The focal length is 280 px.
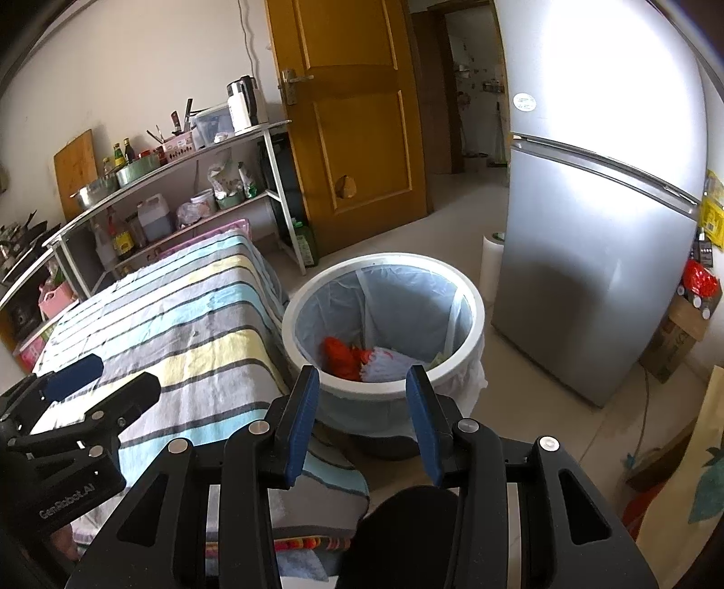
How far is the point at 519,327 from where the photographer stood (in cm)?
73.1

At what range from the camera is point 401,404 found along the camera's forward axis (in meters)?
0.251

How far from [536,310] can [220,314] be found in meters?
0.726

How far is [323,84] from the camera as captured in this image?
3.192 ft

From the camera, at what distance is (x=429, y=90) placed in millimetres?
2001

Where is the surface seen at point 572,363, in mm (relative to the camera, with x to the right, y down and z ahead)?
(570, 157, 578)

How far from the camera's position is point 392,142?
1.314 m

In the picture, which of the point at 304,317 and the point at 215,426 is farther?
the point at 304,317

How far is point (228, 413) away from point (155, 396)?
0.271ft

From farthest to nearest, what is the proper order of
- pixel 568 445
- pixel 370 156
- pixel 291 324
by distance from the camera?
pixel 370 156 → pixel 568 445 → pixel 291 324

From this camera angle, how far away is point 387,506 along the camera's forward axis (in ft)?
0.889

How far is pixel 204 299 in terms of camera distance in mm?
327

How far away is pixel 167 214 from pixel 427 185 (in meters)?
1.493

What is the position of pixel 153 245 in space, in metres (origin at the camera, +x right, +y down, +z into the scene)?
(-1.011, -0.290, 1.070)

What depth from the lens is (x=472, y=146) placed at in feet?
8.597

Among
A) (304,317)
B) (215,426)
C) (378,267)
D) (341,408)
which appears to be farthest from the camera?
(378,267)

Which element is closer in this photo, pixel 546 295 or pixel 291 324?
pixel 291 324

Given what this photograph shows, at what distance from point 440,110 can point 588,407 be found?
8.990ft

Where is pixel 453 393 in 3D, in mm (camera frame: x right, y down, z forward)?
(96, 91, 266)

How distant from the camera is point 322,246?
1.409 metres

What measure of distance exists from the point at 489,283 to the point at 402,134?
960 mm

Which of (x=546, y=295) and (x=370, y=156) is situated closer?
(x=546, y=295)

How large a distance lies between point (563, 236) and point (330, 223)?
43.35 inches
